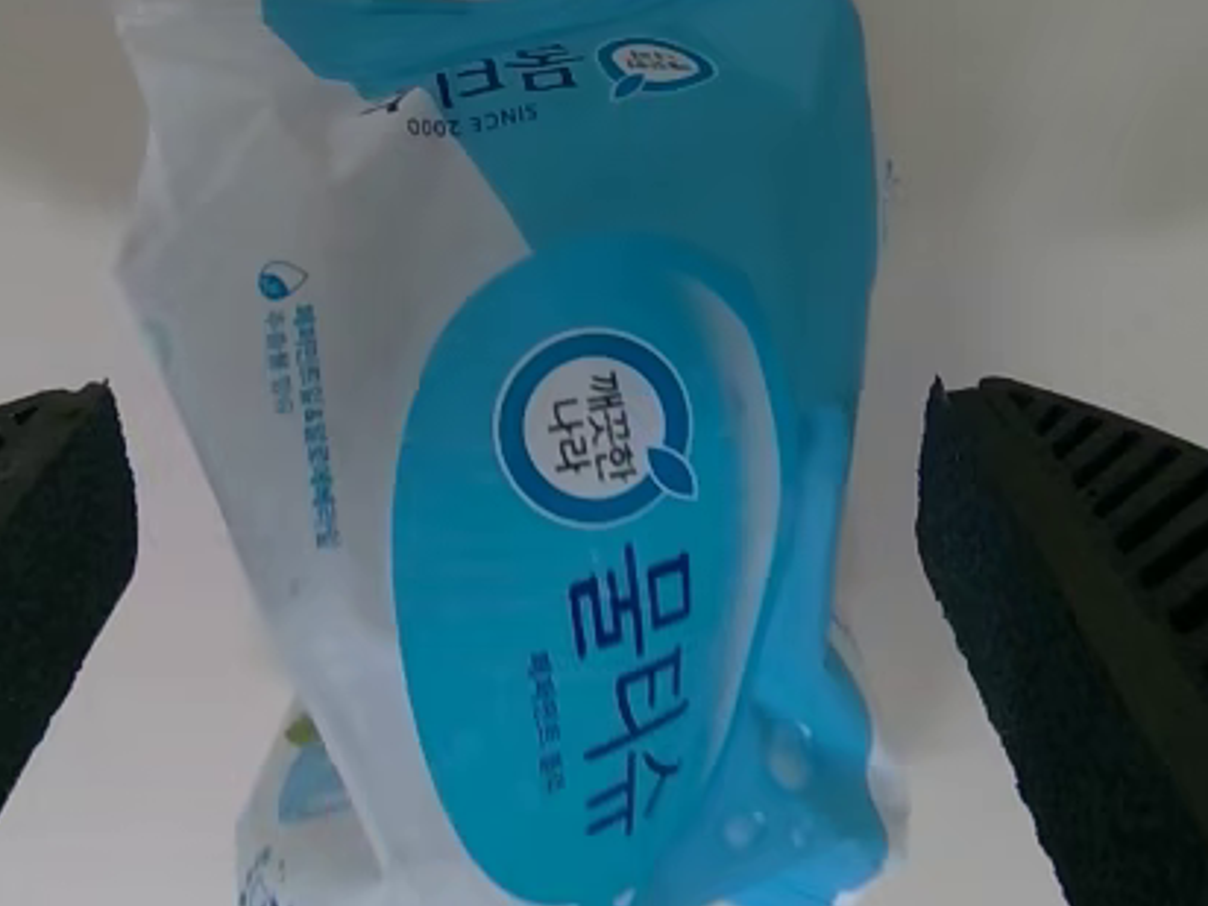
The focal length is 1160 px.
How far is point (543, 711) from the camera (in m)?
0.12
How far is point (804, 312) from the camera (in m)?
0.12
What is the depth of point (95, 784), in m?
0.19
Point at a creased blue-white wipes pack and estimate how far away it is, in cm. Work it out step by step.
Pixel: (499, 277)
Edges: (206, 470), (858, 390)
Size in pixels = √((858 − 206)² + (470 − 390)²) = 657 px
Real size ≈ 6.7 cm
Distance from the camera = focal length × real size ÷ size in pixels = 1160 × 6.7 ÷ 657 = 11.8 cm
